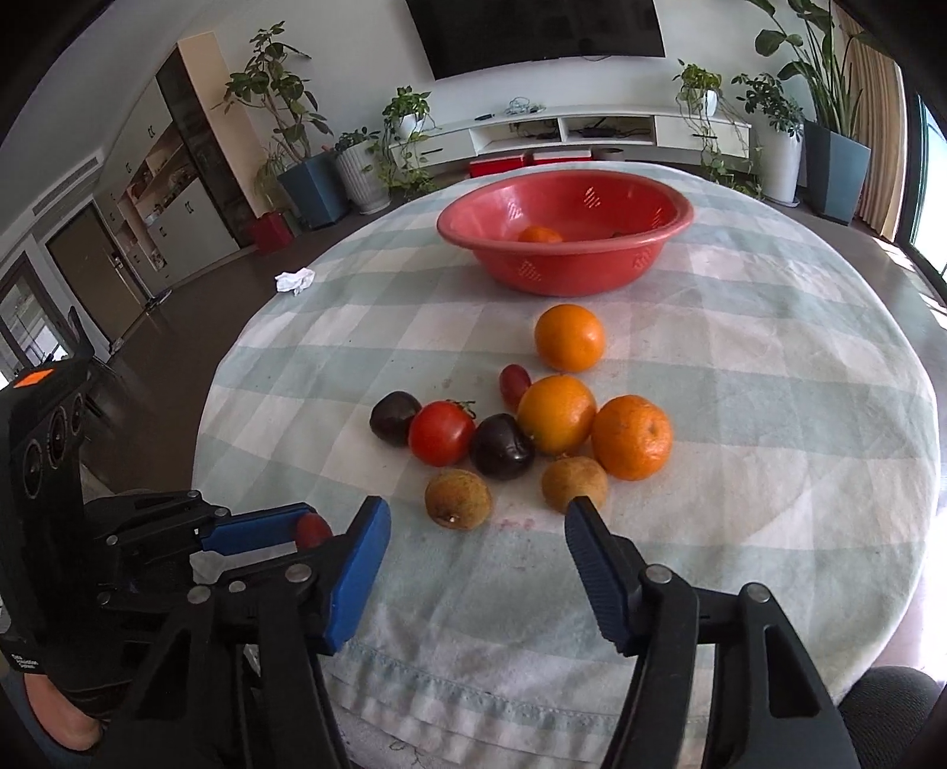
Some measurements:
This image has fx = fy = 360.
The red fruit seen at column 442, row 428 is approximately 0.03 metres in width.
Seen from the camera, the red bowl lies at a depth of 0.28 metres.
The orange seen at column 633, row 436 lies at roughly 0.14 metres from the camera.
